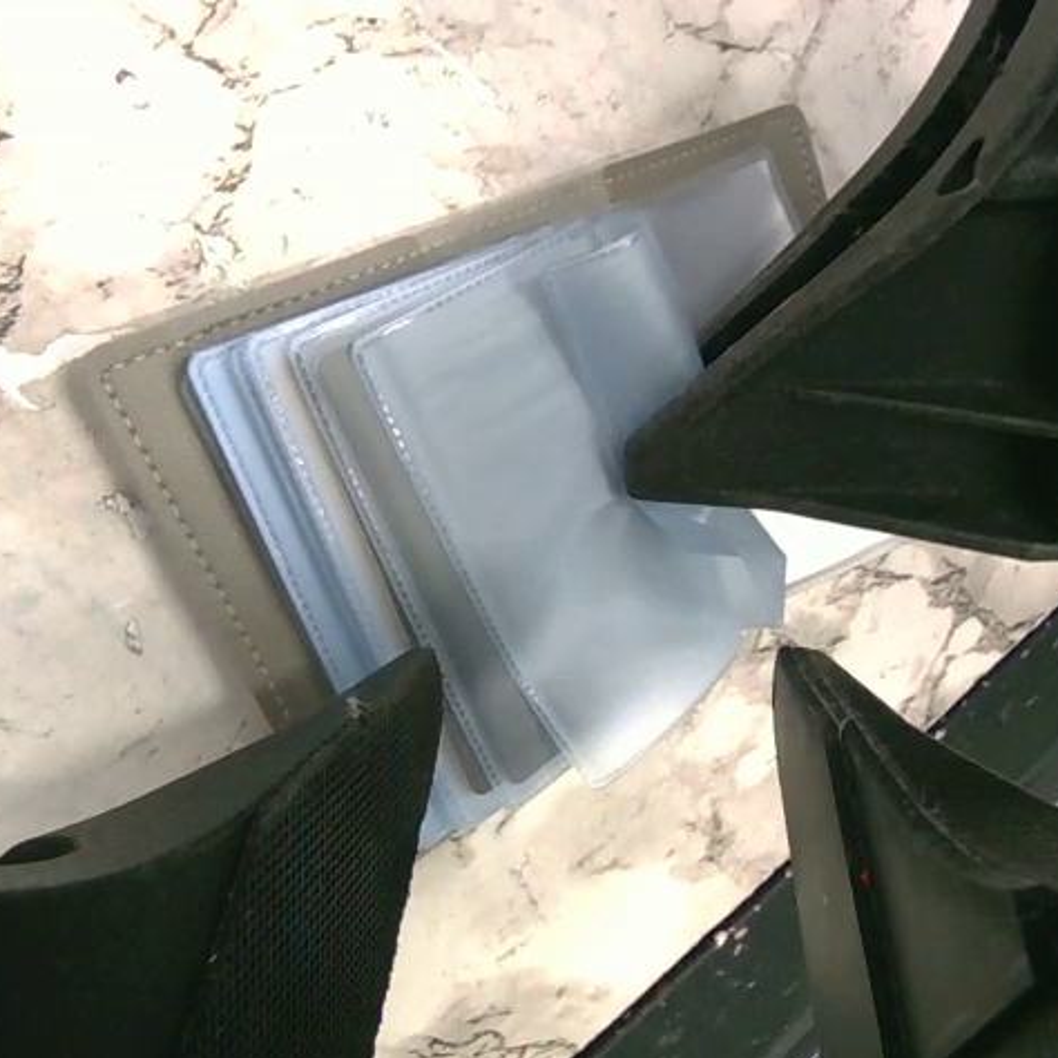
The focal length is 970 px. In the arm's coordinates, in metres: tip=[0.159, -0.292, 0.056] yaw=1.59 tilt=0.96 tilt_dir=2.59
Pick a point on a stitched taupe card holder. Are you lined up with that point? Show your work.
Stitched taupe card holder: at (128, 378)
Spot straight below the gripper: (500, 633)
Error right in the picture ~ -0.056 m
Error up in the picture ~ 0.044 m
Picture right, in the arm's axes = (cos(yaw), sin(yaw)) = (cos(1.59), sin(1.59)) = (-0.019, 1.000)
Picture up, in the arm's axes = (-sin(yaw), cos(yaw)) = (-1.000, -0.019)
Move = error right * picture right + error up * picture up = -0.056 * (-0.019, 1.000) + 0.044 * (-1.000, -0.019) = (-0.043, -0.057) m
New position = tip + move = (0.159, -0.292) + (-0.043, -0.057) = (0.116, -0.349) m
Length of the move = sqrt((-0.043)**2 + (-0.057)**2) = 0.071 m
Lined up (within 0.02 m)? 0.071 >= 0.02, so no
